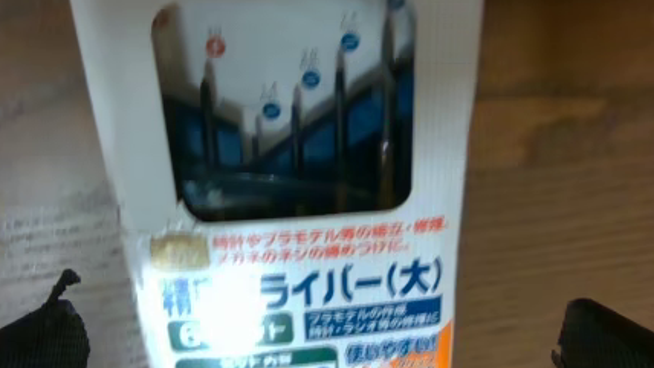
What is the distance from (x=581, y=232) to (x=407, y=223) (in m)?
0.067

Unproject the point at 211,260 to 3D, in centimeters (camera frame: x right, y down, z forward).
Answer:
(-2.5, 1.6, 10.6)

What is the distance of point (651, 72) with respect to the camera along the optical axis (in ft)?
0.416

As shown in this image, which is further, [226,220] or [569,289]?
[569,289]

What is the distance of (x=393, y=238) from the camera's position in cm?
10.9

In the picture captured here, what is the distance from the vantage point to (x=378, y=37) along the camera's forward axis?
10.8 cm

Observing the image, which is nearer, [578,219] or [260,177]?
[260,177]

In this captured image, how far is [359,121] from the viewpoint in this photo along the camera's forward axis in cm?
11.1

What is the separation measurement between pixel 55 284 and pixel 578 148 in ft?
0.466

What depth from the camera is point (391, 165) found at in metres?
0.112

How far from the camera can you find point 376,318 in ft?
0.385

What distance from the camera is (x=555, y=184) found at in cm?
13.6

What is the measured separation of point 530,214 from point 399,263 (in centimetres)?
5.0

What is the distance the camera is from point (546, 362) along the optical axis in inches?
6.44

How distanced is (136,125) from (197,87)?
18 mm

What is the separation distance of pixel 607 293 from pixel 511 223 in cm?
4.5

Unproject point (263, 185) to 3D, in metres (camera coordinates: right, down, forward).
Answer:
(-0.014, 0.000, 0.107)

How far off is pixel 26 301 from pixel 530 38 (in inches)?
5.67

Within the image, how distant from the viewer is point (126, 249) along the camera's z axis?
104mm

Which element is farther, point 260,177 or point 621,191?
point 621,191

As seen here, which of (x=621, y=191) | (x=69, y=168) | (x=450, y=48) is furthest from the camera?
(x=621, y=191)

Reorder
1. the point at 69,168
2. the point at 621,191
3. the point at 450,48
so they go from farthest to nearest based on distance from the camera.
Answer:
the point at 621,191 > the point at 69,168 > the point at 450,48

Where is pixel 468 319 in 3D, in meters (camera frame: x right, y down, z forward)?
(0.042, 0.041, 0.152)
